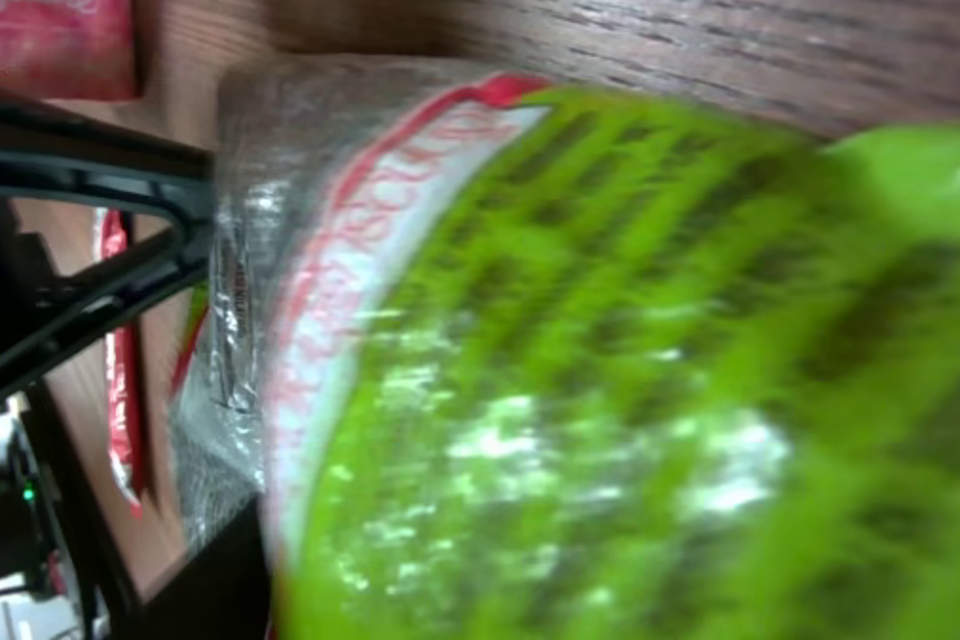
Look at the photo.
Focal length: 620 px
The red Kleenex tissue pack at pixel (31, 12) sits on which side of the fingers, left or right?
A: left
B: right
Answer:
A
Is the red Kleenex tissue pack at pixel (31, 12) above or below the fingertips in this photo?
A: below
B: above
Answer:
B
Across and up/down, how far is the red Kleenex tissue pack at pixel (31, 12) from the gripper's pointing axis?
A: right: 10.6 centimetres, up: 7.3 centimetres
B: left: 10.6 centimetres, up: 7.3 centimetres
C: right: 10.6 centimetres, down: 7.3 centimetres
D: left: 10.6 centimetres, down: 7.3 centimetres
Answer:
B
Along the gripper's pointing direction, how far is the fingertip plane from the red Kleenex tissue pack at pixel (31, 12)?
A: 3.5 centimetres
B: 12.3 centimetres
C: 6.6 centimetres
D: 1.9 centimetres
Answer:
B
